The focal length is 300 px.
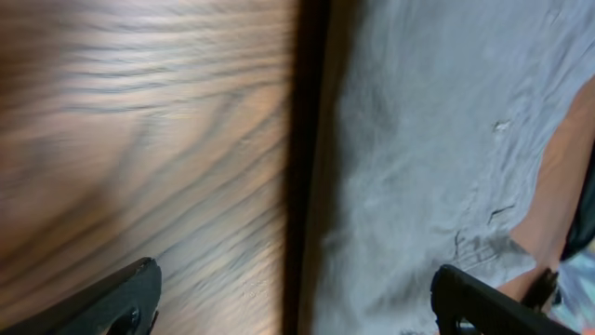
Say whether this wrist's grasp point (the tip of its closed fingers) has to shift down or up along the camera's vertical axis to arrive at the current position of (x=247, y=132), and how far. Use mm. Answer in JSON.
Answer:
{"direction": "up", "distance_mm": 49}

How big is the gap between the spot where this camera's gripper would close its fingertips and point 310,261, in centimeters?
6.4

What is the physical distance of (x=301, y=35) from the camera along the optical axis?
0.426 ft

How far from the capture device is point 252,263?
15.0cm

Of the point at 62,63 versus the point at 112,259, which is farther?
the point at 112,259

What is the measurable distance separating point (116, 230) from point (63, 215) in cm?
1.7

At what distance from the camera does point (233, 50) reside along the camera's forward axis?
115mm

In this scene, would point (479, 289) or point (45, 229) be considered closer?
point (479, 289)

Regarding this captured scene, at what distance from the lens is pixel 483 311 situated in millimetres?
71

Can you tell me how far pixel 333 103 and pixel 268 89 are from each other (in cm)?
2.9

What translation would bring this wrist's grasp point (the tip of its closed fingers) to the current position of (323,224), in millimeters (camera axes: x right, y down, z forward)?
(13, -6, 53)

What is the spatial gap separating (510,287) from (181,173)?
57.3cm

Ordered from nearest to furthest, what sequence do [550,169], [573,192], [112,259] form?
[112,259] < [550,169] < [573,192]

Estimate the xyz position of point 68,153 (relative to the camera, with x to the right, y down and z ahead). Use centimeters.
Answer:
(-7.2, -0.5, 9.3)

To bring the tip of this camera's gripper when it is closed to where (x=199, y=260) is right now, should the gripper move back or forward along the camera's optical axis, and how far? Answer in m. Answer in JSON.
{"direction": "forward", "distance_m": 0.037}

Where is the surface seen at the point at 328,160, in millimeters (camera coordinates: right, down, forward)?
(14, -4, 140)

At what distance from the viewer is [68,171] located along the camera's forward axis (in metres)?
0.094

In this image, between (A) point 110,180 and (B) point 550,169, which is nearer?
(A) point 110,180

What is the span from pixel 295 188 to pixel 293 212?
0.013m

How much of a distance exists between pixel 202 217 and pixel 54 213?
0.049 metres

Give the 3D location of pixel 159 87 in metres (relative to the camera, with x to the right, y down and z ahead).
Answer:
(-0.048, -0.028, 0.103)

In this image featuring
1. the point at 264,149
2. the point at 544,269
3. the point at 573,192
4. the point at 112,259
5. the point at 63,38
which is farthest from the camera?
the point at 544,269

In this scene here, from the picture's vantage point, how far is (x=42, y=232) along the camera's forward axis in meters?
0.095

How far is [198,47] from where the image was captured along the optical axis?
4.21 inches

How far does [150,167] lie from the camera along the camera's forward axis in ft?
0.357

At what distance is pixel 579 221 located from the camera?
0.654m

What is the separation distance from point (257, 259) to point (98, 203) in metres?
0.076
